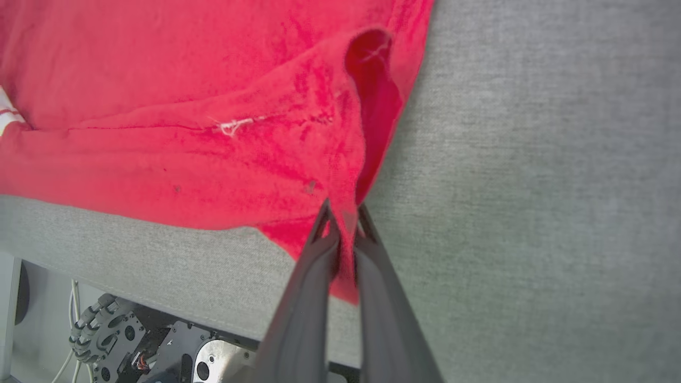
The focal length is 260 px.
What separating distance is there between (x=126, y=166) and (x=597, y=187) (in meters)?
0.234

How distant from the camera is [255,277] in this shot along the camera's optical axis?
0.137 meters

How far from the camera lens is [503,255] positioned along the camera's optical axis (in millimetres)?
101

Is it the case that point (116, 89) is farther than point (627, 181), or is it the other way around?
point (116, 89)

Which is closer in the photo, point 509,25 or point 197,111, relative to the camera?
point 509,25

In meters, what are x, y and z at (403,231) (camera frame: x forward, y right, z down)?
(0.111, 0.028, 0.018)

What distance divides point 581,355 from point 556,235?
0.157 feet

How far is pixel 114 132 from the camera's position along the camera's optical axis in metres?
0.156

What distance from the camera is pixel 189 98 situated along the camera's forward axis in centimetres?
14.2

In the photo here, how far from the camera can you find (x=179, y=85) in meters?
0.144

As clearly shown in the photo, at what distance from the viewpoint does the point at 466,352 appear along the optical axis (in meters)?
0.106

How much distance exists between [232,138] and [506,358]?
0.516 feet

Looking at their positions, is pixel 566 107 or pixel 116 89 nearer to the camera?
pixel 566 107

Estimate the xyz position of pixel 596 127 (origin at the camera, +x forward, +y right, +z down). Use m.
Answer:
(0.091, 0.094, -0.023)

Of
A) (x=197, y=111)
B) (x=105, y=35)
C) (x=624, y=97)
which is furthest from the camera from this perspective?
(x=105, y=35)

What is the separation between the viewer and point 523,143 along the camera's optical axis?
0.098 meters

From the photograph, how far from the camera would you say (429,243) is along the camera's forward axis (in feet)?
0.357

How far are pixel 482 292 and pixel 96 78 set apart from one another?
0.250 meters

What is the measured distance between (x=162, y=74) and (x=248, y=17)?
0.062 metres

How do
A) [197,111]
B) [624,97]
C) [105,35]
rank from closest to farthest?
[624,97]
[197,111]
[105,35]

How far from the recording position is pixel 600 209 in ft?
0.299

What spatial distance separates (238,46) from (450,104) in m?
0.108

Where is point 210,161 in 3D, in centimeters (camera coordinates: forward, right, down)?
(13.6, -6.8, -1.4)
